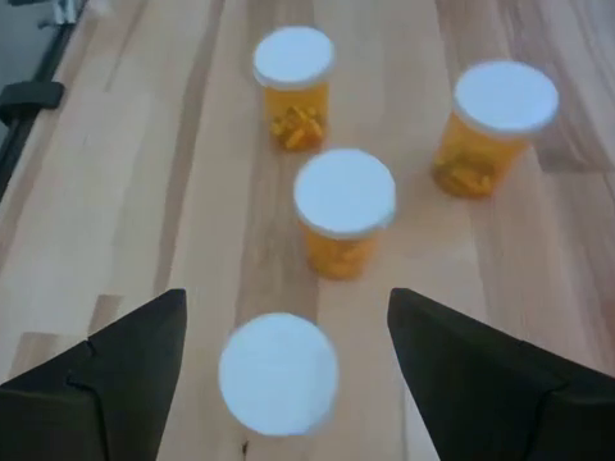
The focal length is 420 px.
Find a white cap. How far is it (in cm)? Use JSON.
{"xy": [277, 363], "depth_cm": 15.6}
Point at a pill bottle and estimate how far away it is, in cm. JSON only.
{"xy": [505, 108], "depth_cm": 19.4}
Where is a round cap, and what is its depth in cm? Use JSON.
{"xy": [294, 56], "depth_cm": 23.1}
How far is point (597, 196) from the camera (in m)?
0.235
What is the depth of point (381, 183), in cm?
18.6
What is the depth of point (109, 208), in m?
0.285
